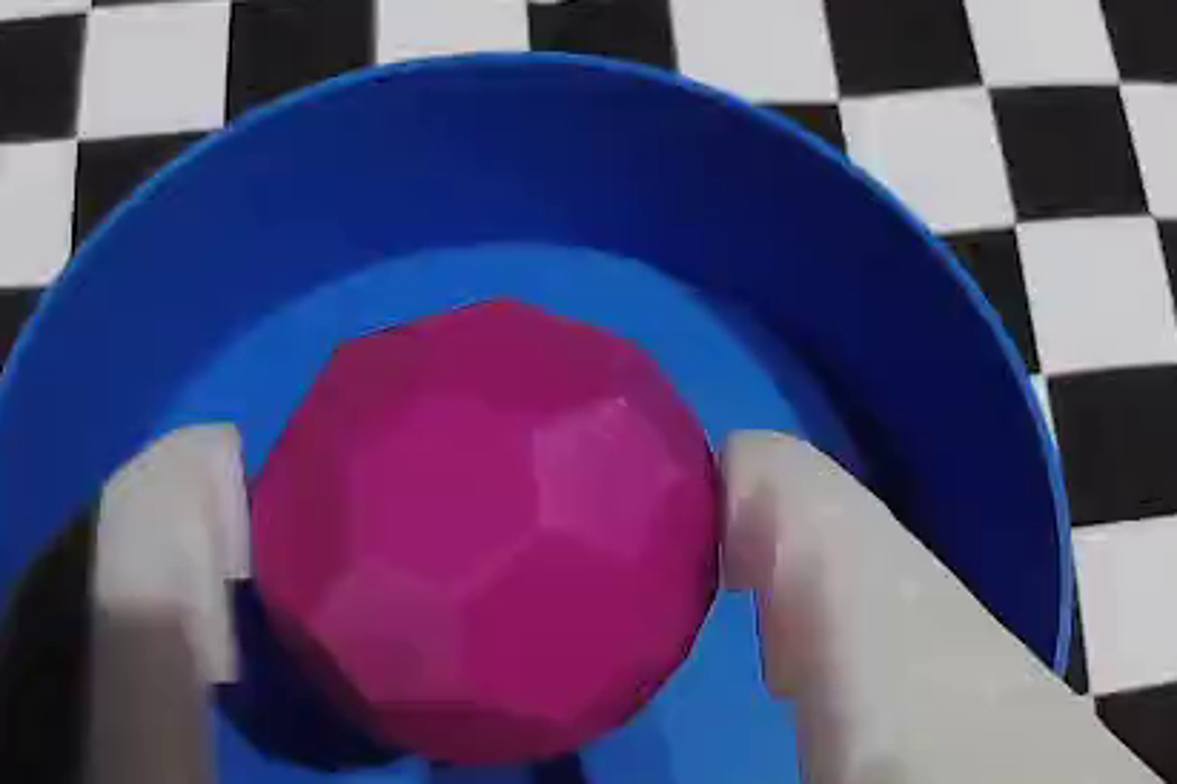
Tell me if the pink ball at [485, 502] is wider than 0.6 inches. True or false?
True
